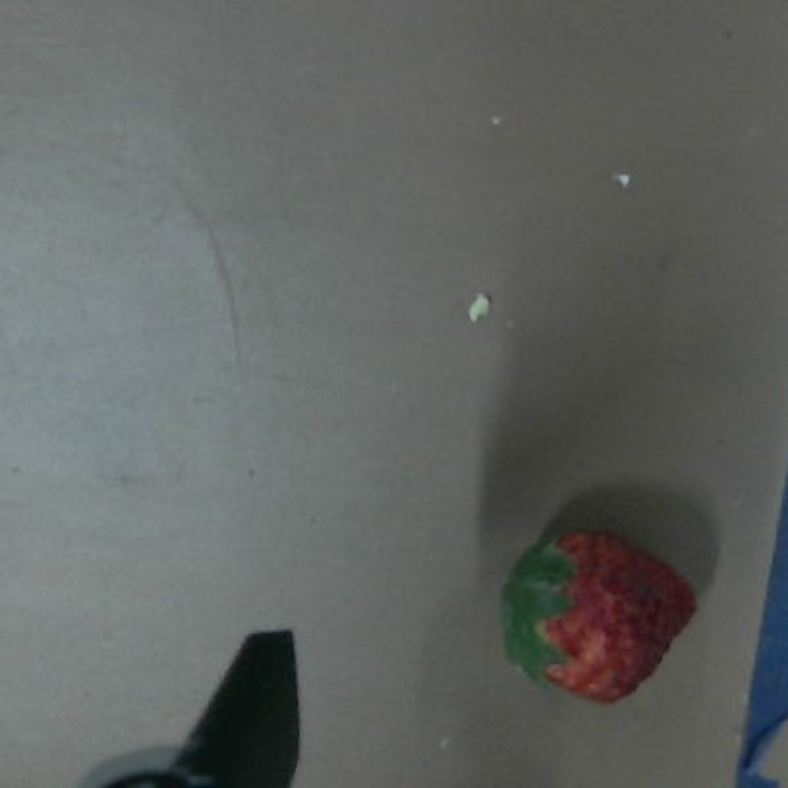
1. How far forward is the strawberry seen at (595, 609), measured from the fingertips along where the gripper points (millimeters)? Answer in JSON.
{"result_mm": 6}
